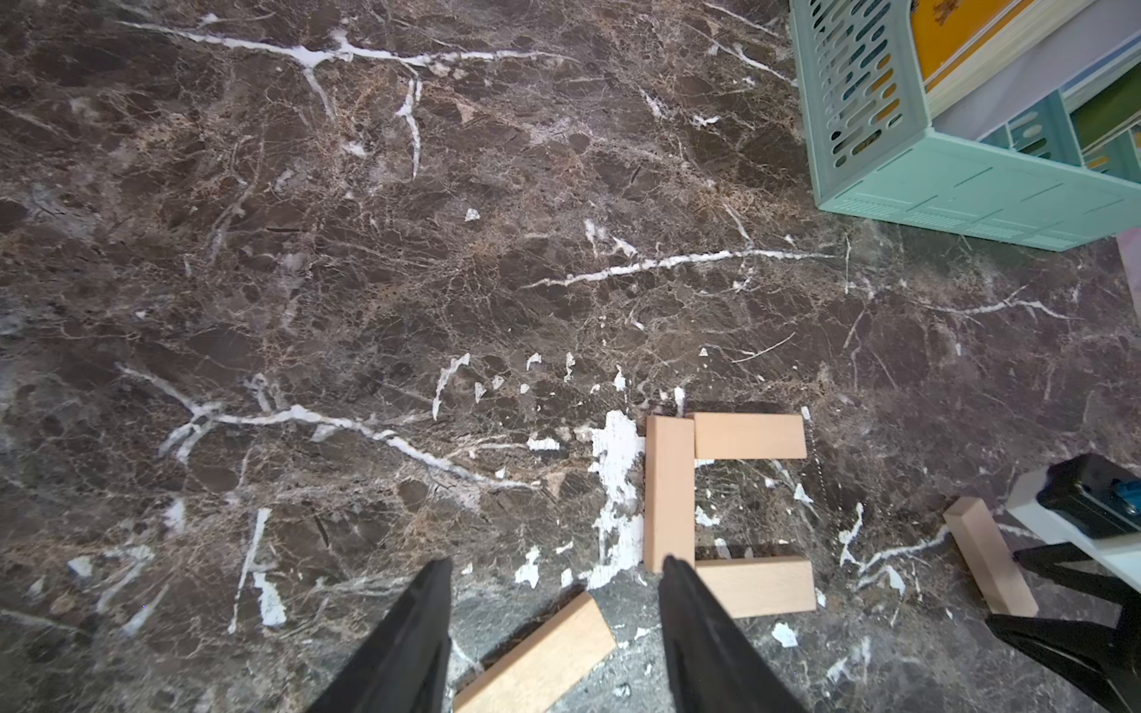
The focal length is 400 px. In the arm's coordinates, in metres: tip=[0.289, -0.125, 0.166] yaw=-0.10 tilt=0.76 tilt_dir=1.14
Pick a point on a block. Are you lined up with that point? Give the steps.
Block: at (996, 570)
Spot straight below the gripper: (481, 511)
Error right in the image ≈ 0.393 m
Error up in the image ≈ -0.051 m
Image right, in the arm's axes = (cos(yaw), sin(yaw)) = (cos(-0.10), sin(-0.10)) = (0.995, -0.100)
Image up, in the arm's axes = (-sin(yaw), cos(yaw)) = (0.100, 0.995)
Move = error right · image right + error up · image up = 0.393 · (0.995, -0.100) + (-0.051) · (0.100, 0.995) = (0.386, -0.090) m
Target = tip + move = (0.289, -0.125) + (0.386, -0.090) = (0.675, -0.215) m
Distance to move = √(0.386² + (-0.090)²) = 0.396 m
Lined up (within 0.02 m)? 0.396 ≥ 0.02, so no
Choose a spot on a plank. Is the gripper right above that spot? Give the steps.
Plank: at (766, 585)
Spot straight below the gripper: (481, 511)
Error right in the image ≈ 0.181 m
Error up in the image ≈ -0.046 m
Image right, in the arm's axes = (cos(yaw), sin(yaw)) = (cos(-0.10), sin(-0.10)) = (0.995, -0.100)
Image up, in the arm's axes = (-sin(yaw), cos(yaw)) = (0.100, 0.995)
Move = error right · image right + error up · image up = 0.181 · (0.995, -0.100) + (-0.046) · (0.100, 0.995) = (0.175, -0.064) m
Target = tip + move = (0.289, -0.125) + (0.175, -0.064) = (0.464, -0.189) m
Distance to move = √(0.175² + (-0.064)²) = 0.186 m
Lined up (within 0.02 m)? 0.186 ≥ 0.02, so no
